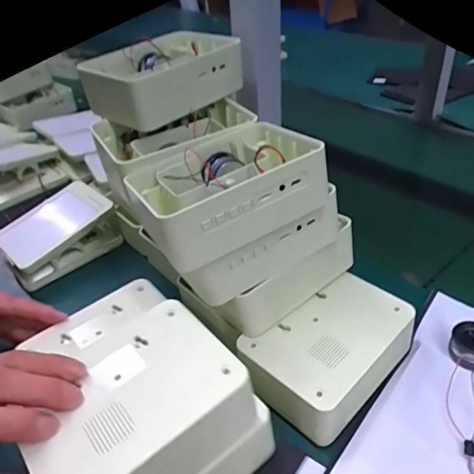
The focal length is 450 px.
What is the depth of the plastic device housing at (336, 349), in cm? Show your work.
Endpoints: (379, 287), (276, 412)
Real size ≈ 14.6 cm
Size in pixels = √((379 - 276)² + (412 - 287)²) = 162 px
Depth = focal length · real size / size in pixels = 450 · 14.6 / 162 = 40.6 cm
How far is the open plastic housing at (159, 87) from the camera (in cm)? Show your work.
Endpoints: (89, 105), (241, 53)
Real size ≈ 16.6 cm
Size in pixels = √((241 - 89)² + (105 - 53)²) = 161 px
Depth = focal length · real size / size in pixels = 450 · 16.6 / 161 = 46.4 cm
